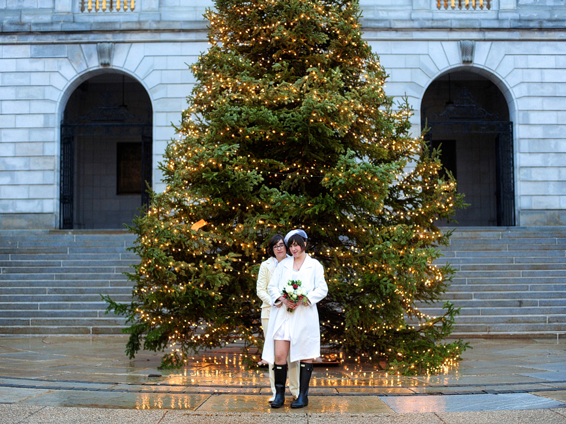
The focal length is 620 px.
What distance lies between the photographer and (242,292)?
342 inches

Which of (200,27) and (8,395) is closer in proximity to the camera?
(8,395)

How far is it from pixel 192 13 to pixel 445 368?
554 inches

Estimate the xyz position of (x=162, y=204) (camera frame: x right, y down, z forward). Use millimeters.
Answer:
(-1721, -102, 8775)

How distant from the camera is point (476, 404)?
6.15 m

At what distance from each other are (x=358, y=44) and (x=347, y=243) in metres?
3.05

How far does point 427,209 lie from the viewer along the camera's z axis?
349 inches

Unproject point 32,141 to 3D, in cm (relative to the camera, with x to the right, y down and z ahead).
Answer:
(-751, -212, 1852)

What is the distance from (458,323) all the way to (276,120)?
6.22 meters

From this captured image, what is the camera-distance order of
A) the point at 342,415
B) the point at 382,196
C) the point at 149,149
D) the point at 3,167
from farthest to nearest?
the point at 149,149 > the point at 3,167 > the point at 382,196 > the point at 342,415

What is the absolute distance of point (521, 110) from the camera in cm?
1860

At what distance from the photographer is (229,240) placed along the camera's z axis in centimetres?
844

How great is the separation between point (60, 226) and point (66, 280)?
16.2 feet

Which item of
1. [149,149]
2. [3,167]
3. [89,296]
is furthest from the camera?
[149,149]

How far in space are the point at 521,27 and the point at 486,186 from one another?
7141 millimetres

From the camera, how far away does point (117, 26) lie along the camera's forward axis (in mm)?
18740

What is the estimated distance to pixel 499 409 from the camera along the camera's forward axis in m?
5.90

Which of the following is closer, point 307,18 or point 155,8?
point 307,18

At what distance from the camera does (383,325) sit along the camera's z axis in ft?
27.3

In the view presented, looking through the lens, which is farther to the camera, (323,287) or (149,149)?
(149,149)

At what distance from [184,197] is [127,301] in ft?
17.9

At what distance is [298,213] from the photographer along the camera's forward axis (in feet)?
27.1

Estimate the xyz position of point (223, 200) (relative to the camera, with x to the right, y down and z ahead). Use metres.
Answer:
(-0.82, -0.15, 8.62)
